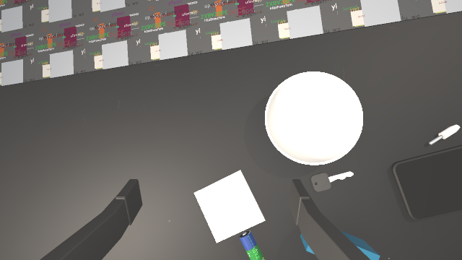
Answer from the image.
how should u move the fingers to reach the tile @ (229,206) (side, height, depth)
Reply in plain English. Answer: 0.3 inches to the right, 4.9 inches down and 5.2 inches forward to reach the tile @ (229,206).
Are the jaws nearer the bowl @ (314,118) or the plug? Reply in plain English. Answer: The bowl, it's closer.
to point at point (370,46) how must the gripper move in left right and up down
Reply in plain English. Answer: 8.3 inches to the right and 3.7 inches up should do it.
State the lateral offset of the battery with respect to the gripper tips. Reply in plain English. Answer: About 1.5 inches to the right, I think.
Find the left/right offset of point (193,153) relative to the tips of the gripper. Reply in plain English. Answer: Roughly 1.9 inches to the left for point (193,153).
What distance separates the battery from the camera? Reply in plain English. Answer: I'd estimate 11.4 inches.
